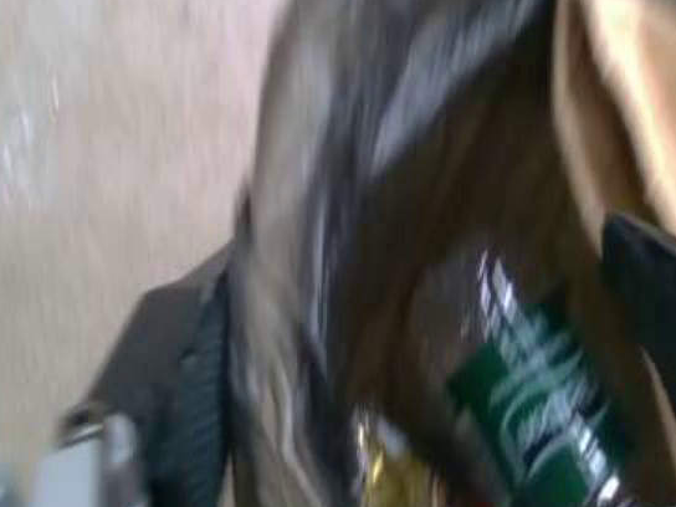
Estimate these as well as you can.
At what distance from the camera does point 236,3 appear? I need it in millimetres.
458 millimetres.
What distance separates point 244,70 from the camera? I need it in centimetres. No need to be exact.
44 centimetres.
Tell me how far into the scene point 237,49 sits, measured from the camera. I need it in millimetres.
445 millimetres.
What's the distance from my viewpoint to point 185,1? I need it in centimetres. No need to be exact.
45 centimetres.
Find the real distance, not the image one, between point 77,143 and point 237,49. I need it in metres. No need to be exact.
0.12 metres.
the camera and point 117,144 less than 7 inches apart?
No.
